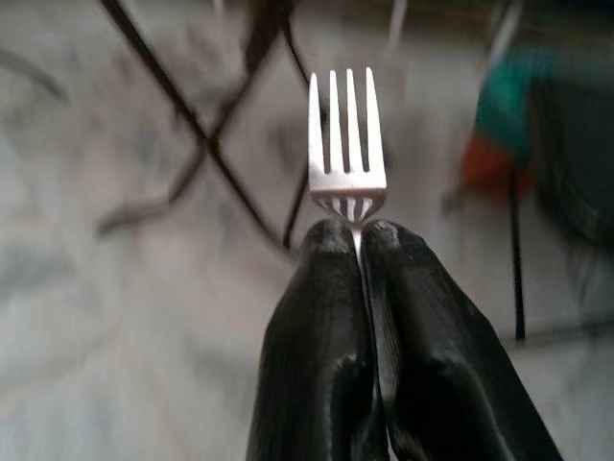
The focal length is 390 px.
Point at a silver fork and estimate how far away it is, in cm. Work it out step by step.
Pixel: (350, 194)
Edge pixels: (309, 171), (383, 163)
Span in pixels = √((383 − 309)² + (171 − 163)²) = 74 px
True span ≈ 2.3 cm
Depth = focal length × true span ÷ span in pixels = 390 × 2.3 ÷ 74 = 12.1 cm
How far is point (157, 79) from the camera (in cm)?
53.4
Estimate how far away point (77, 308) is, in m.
0.78
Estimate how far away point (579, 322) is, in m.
0.83
